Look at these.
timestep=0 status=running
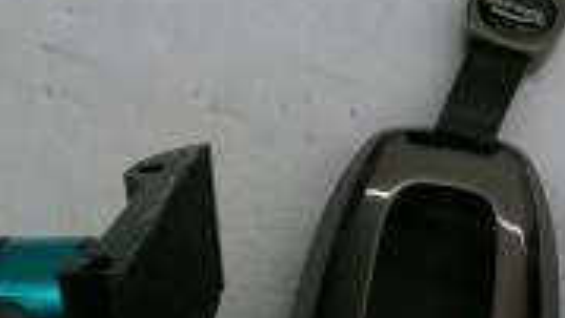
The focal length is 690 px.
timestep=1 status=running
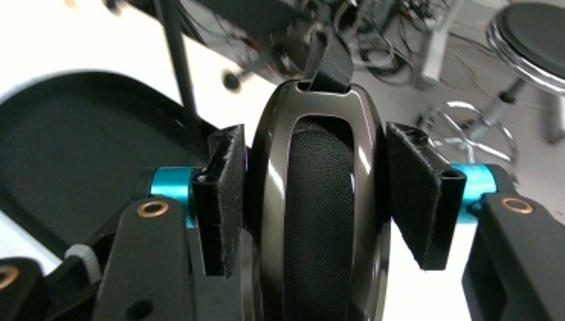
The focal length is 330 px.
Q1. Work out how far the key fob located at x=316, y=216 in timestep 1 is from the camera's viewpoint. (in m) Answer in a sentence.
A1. Relative to the camera, the key fob located at x=316, y=216 in timestep 1 sits at a depth of 0.097 m.

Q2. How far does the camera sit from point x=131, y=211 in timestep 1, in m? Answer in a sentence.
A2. The z-distance from the camera to point x=131, y=211 in timestep 1 is 0.074 m.

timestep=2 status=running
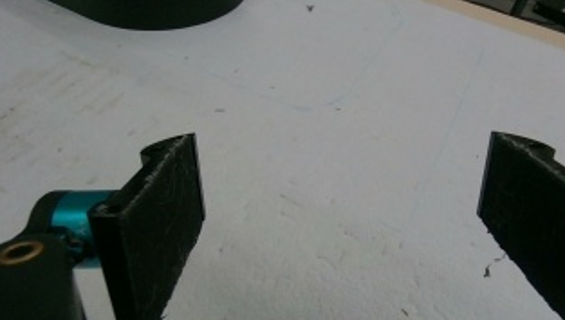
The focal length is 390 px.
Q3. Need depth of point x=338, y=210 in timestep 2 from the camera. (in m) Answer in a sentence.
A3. The distance between the camera and point x=338, y=210 in timestep 2 comes out to 0.199 m.

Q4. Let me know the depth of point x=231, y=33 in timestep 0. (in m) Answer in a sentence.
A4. Point x=231, y=33 in timestep 0 appears at a camera distance of 0.146 m.

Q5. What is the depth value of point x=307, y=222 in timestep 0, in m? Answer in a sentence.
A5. The depth of point x=307, y=222 in timestep 0 is 0.124 m.

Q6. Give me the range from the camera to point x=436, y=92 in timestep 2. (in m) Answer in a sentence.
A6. From the lens, point x=436, y=92 in timestep 2 is about 0.269 m away.

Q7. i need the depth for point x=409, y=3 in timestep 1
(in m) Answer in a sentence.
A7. Point x=409, y=3 in timestep 1 has a depth from the camera of 1.678 m.

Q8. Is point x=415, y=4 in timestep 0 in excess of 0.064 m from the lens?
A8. yes

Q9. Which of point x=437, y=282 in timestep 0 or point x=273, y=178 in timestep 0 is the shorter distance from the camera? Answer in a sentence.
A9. Of point x=437, y=282 in timestep 0 and point x=273, y=178 in timestep 0, the lower depth value goes to point x=437, y=282 in timestep 0.

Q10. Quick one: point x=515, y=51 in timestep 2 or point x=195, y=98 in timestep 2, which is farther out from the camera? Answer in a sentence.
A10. Seen from the camera, of point x=195, y=98 in timestep 2 and point x=515, y=51 in timestep 2 the further one is point x=515, y=51 in timestep 2.

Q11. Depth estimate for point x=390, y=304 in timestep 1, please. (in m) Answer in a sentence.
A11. From where the picture was taken, point x=390, y=304 in timestep 1 is about 0.254 m away.

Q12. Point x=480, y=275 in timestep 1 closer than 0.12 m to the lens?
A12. yes

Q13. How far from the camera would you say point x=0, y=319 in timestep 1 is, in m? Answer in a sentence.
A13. Point x=0, y=319 in timestep 1 has a depth from the camera of 0.051 m.

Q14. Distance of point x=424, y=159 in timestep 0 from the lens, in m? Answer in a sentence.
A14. Judging by eye, point x=424, y=159 in timestep 0 is 0.112 m from the camera.

